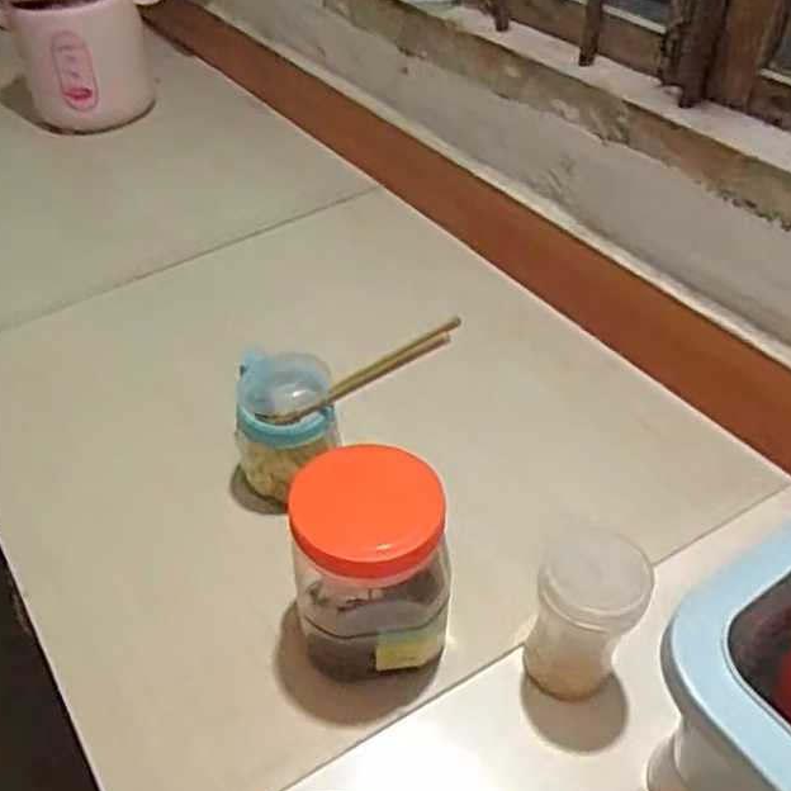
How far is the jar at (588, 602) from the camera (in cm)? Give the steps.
Opposite edges: (620, 535), (542, 691)
Real size ~ 11.3 cm
Size in pixels = sqrt((620 - 542)**2 + (691 - 535)**2) = 174 px
Focal length ~ 820 px
Distance from the camera = focal length * real size / size in pixels = 820 * 11.3 / 174 = 53.3 cm
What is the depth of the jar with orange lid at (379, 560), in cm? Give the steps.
Opposite edges: (368, 443), (368, 677)
Real size ~ 15.7 cm
Size in pixels = 677 - 443 = 234 px
Distance from the camera = focal length * real size / size in pixels = 820 * 15.7 / 234 = 55.0 cm
